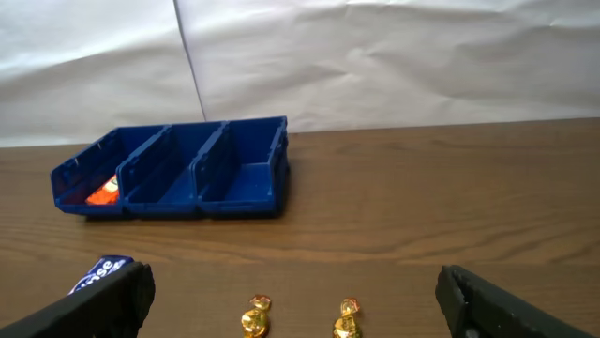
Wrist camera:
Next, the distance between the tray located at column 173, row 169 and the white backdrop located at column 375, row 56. 38.5 centimeters
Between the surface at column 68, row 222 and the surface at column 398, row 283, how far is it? 44.7 centimeters
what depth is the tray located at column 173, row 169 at 49.4 centimeters
